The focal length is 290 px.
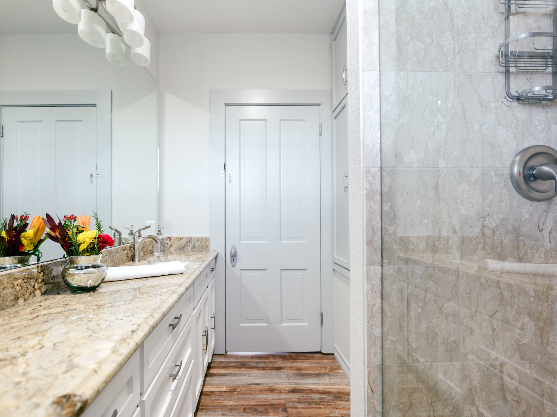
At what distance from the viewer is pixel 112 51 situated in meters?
1.47

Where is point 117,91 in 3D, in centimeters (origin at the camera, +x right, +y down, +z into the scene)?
(-87, -63, 156)

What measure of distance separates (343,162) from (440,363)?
160 centimetres

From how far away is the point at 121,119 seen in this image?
63.4 inches

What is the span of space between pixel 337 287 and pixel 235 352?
999mm

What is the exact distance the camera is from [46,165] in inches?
39.7

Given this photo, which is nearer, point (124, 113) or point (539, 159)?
point (539, 159)

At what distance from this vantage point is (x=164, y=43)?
95.5 inches

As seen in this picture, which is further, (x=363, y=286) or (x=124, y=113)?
(x=124, y=113)

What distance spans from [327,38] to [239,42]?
2.41 feet

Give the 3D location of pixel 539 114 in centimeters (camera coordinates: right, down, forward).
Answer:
(52, -19, 60)

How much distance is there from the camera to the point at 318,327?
2.46 metres

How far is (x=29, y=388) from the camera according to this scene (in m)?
0.43

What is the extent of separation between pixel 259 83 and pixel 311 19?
2.04 ft

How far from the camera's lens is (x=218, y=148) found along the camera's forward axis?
2.44m

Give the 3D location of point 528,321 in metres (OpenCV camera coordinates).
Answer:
(0.51, 0.23, 0.62)

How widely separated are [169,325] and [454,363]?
2.88 feet

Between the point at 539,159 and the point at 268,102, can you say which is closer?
the point at 539,159

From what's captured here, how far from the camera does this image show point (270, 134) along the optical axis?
97.7 inches

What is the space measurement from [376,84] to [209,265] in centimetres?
156

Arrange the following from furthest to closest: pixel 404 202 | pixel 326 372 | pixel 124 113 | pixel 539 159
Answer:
pixel 326 372
pixel 124 113
pixel 404 202
pixel 539 159

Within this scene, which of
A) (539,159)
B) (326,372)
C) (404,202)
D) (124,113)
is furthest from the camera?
(326,372)

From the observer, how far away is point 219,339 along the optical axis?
2394mm
